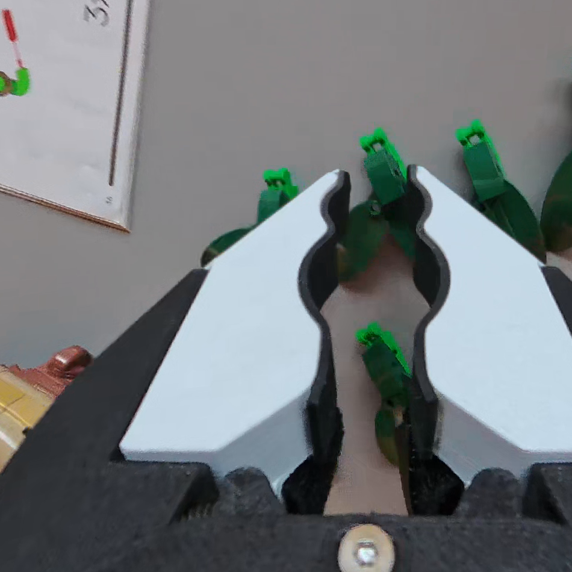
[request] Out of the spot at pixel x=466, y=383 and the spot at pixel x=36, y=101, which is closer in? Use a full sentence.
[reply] Of the spot at pixel x=36, y=101 and the spot at pixel x=466, y=383, the one nearer the lens is the spot at pixel x=466, y=383.
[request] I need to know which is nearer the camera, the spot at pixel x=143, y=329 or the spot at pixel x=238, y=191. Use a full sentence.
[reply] Measured from the camera, the closer of the spot at pixel x=143, y=329 and the spot at pixel x=238, y=191 is the spot at pixel x=143, y=329.
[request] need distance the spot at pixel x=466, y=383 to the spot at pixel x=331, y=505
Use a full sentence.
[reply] The straight-line distance between the spot at pixel x=466, y=383 and the spot at pixel x=331, y=505 is 0.160 m.
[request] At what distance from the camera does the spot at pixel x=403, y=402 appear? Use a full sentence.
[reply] Along the camera's viewing axis, the spot at pixel x=403, y=402 is 0.170 m out.
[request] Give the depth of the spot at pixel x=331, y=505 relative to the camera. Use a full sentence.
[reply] Measured from the camera, the spot at pixel x=331, y=505 is 0.213 m away.
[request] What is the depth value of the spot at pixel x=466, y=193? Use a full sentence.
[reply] Measured from the camera, the spot at pixel x=466, y=193 is 0.148 m away.
